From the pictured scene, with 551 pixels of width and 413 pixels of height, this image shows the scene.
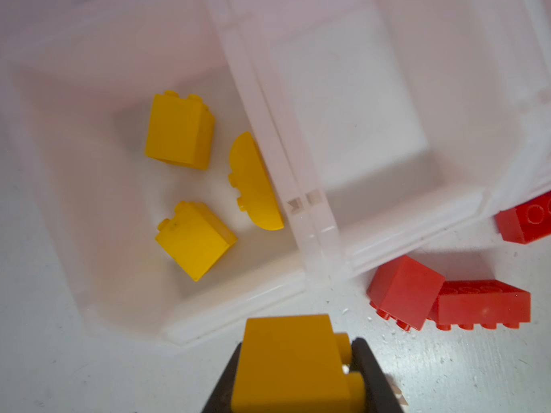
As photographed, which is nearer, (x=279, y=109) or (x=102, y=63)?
(x=279, y=109)

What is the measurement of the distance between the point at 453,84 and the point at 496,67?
31 millimetres

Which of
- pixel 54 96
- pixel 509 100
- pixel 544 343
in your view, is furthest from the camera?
pixel 544 343

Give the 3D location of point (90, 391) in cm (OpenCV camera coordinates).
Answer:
(-14.4, 13.6, 22.2)

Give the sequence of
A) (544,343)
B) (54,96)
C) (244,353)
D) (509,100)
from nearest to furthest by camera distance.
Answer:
(244,353) → (509,100) → (54,96) → (544,343)

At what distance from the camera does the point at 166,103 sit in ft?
0.588

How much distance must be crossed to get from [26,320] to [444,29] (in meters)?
0.350

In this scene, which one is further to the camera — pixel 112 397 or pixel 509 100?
pixel 112 397

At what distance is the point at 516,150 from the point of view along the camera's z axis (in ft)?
0.432

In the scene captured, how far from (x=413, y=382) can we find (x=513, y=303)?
0.093 m

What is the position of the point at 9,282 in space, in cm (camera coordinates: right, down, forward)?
(-20.7, 5.6, 22.4)

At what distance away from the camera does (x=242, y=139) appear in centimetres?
17.5

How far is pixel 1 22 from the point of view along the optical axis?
22.1 cm

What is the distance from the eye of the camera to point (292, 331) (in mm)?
83

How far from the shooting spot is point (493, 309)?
174 millimetres

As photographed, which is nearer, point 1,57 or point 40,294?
point 1,57

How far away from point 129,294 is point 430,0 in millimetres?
235

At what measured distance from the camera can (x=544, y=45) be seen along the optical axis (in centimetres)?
19.6

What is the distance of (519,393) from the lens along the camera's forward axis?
20.4 centimetres

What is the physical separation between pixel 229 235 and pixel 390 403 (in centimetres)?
14.7

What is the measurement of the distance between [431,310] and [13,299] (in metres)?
0.316

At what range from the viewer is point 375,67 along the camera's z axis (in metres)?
0.202

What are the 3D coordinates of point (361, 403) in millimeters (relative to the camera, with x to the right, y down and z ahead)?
(22, 46, 66)
